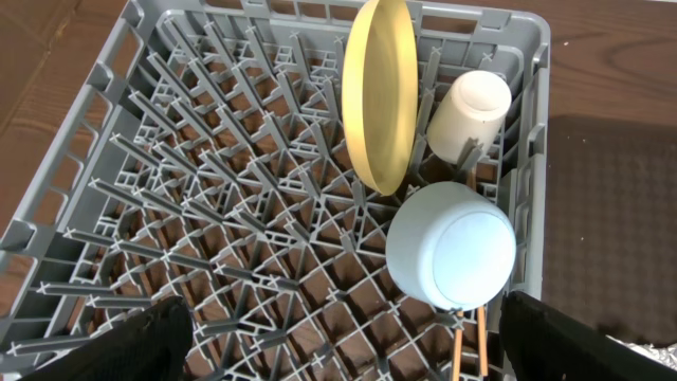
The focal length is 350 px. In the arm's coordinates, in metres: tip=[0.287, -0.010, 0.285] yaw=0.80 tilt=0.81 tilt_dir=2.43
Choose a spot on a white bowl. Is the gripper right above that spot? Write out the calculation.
White bowl: pixel (450, 242)
Where the gripper would land: (354, 314)
Gap right in the picture: about 0.079 m
Gap up in the picture: about 0.056 m
Picture right, in the arm's axes = (cos(yaw), sin(yaw)) = (cos(0.80), sin(0.80)) = (0.697, 0.717)
Picture up, in the arm's axes = (-sin(yaw), cos(yaw)) = (-0.717, 0.697)
Move = gap right * picture right + gap up * picture up = 0.079 * (0.697, 0.717) + 0.056 * (-0.717, 0.697) = (0.015, 0.096) m
Target = tip + move = (0.287, -0.010) + (0.015, 0.096) = (0.302, 0.086) m
Distance to move = sqrt(0.015^2 + 0.096^2) = 0.097 m
Lined up (within 0.02 m)? 0.097 >= 0.02, so no
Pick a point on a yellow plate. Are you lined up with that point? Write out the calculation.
Yellow plate: pixel (379, 86)
Where the gripper would land: (354, 314)
Gap right in the picture: about 0.027 m
Gap up in the picture: about 0.223 m
Picture right, in the arm's axes = (cos(yaw), sin(yaw)) = (cos(0.80), sin(0.80)) = (0.697, 0.717)
Picture up, in the arm's axes = (-sin(yaw), cos(yaw)) = (-0.717, 0.697)
Move = gap right * picture right + gap up * picture up = 0.027 * (0.697, 0.717) + 0.223 * (-0.717, 0.697) = (-0.141, 0.175) m
Target = tip + move = (0.287, -0.010) + (-0.141, 0.175) = (0.146, 0.165) m
Distance to move = sqrt((-0.141)^2 + 0.175^2) = 0.225 m
Lined up (within 0.02 m)? 0.225 >= 0.02, so no
